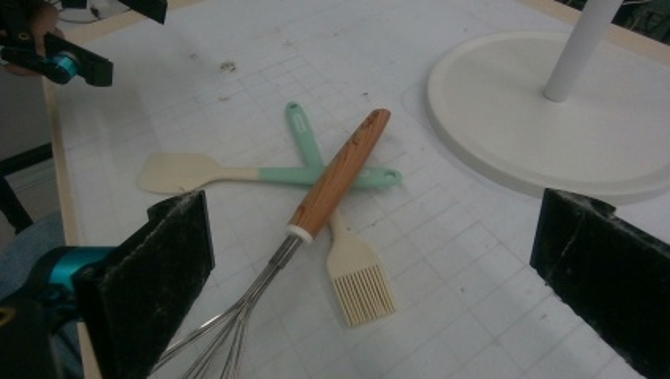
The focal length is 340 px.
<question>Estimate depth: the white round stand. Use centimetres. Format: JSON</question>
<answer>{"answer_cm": 25}</answer>
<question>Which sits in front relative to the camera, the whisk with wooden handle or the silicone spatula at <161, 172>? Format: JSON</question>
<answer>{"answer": "whisk with wooden handle"}</answer>
